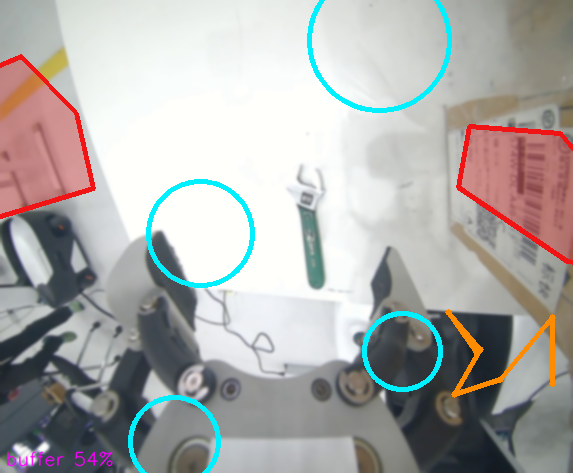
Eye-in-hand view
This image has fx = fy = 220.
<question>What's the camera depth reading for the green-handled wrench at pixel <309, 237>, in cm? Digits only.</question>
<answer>26.0</answer>
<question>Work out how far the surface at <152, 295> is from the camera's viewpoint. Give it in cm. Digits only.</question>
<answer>8.9</answer>
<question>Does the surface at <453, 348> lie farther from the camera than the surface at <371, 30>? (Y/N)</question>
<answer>Y</answer>
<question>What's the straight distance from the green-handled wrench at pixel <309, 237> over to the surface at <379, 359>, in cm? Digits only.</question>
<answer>19.6</answer>
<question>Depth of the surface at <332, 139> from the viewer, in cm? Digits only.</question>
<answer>21.5</answer>
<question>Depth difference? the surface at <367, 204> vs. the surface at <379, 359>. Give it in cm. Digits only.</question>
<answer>15.9</answer>
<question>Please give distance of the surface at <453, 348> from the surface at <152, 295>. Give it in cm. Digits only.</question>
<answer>81.3</answer>
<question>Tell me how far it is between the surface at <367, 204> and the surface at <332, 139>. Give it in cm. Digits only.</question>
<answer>7.7</answer>
